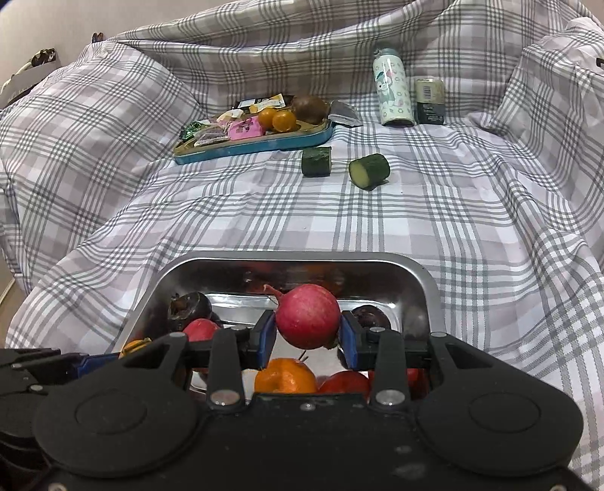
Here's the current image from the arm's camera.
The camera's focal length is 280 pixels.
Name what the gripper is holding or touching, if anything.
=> a round red radish-like vegetable
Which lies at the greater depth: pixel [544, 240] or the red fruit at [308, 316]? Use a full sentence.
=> Between the red fruit at [308, 316] and pixel [544, 240], the one that lies farther from the camera is pixel [544, 240].
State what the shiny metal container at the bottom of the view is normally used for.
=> holding or serving food
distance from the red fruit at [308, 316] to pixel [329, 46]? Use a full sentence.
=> A straight line from the red fruit at [308, 316] to pixel [329, 46] would be 53.8 centimeters long.
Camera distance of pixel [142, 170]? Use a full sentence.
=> The camera's distance to pixel [142, 170] comes out to 45.3 centimeters.
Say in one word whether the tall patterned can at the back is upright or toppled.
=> upright
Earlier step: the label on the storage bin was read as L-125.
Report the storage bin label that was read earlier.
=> L-125
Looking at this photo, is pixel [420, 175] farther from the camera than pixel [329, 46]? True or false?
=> false
